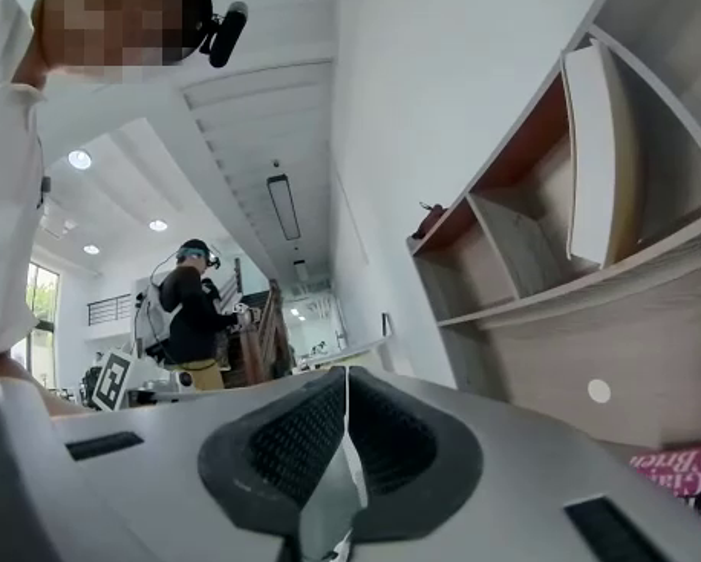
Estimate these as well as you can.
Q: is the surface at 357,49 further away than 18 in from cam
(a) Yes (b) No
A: (a)
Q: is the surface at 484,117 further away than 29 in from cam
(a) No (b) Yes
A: (a)
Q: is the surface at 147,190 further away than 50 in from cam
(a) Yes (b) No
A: (a)
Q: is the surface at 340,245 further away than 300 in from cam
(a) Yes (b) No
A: (b)
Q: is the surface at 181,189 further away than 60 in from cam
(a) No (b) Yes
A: (b)
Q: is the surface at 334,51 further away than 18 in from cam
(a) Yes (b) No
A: (a)
